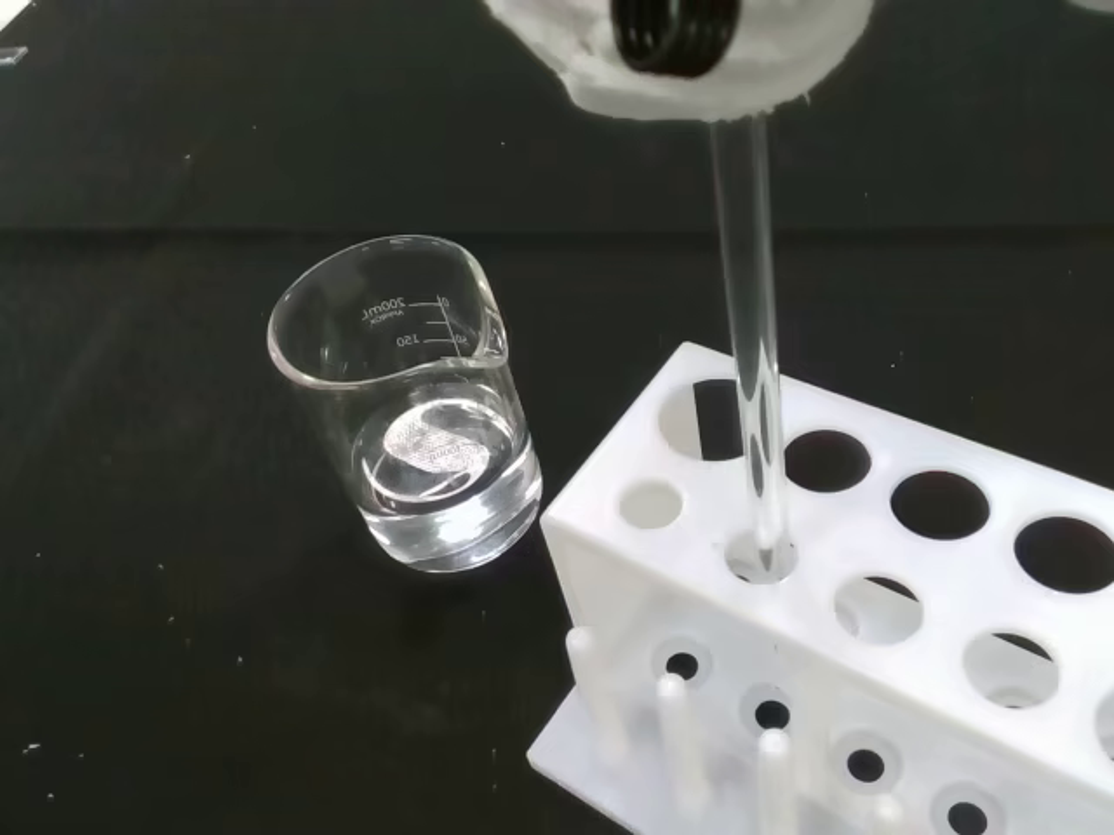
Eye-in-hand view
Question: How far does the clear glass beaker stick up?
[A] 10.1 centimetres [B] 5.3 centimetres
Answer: [A] 10.1 centimetres

